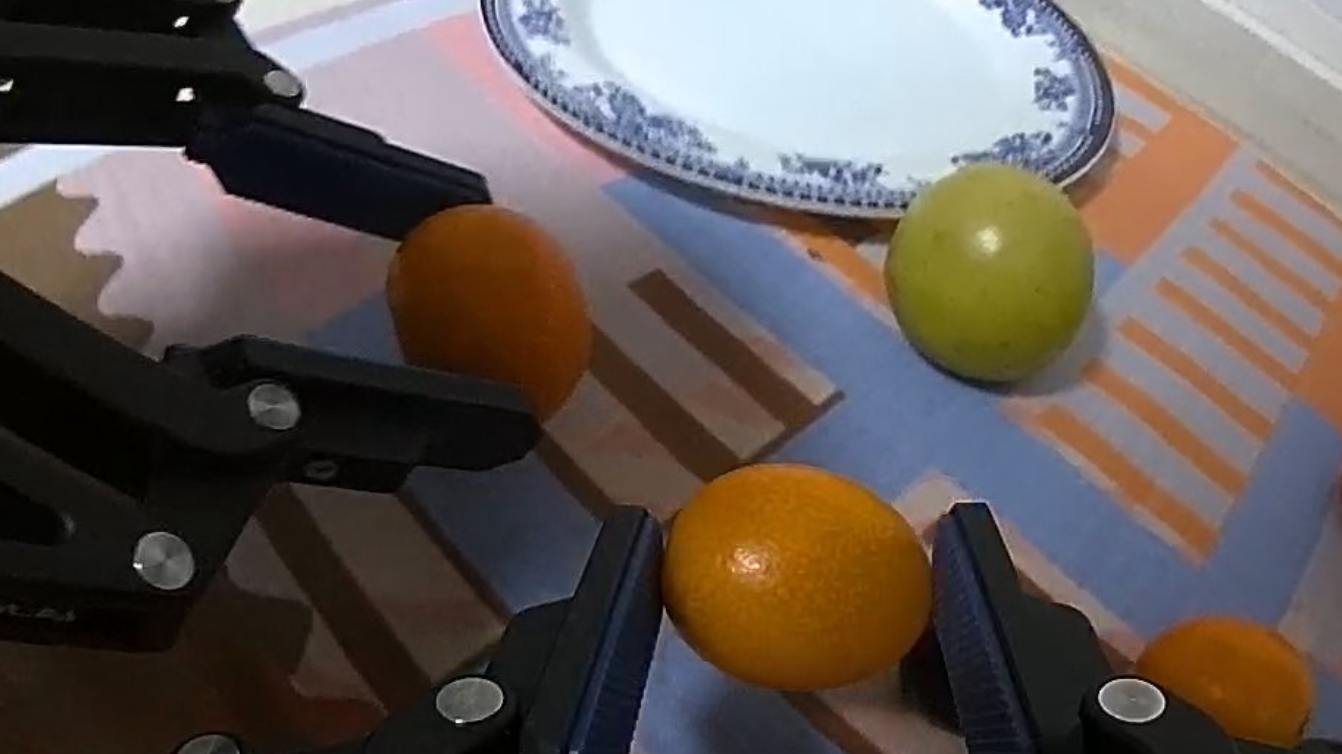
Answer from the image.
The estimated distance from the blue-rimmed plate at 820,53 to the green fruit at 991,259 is fourteen centimetres.
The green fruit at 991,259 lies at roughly nineteen centimetres from the camera.
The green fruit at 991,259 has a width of five centimetres.
